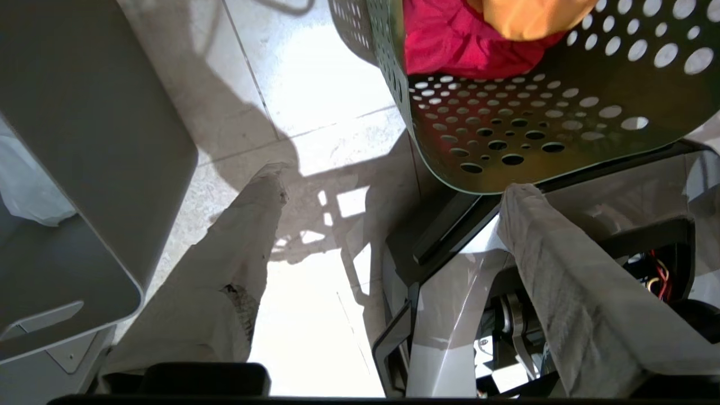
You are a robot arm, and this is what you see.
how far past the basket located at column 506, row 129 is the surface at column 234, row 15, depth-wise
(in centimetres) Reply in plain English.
Roughly 15.4 centimetres.
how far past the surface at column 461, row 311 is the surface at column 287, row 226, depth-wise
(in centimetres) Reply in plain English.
Roughly 21.8 centimetres.
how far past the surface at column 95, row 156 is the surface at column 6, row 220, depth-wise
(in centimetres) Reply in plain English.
Roughly 22.4 centimetres.
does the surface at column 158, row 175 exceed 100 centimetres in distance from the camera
no
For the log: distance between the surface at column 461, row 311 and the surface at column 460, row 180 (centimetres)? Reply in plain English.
Best guess: 22.3 centimetres.
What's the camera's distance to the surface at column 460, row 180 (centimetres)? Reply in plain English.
30.6 centimetres, roughly.
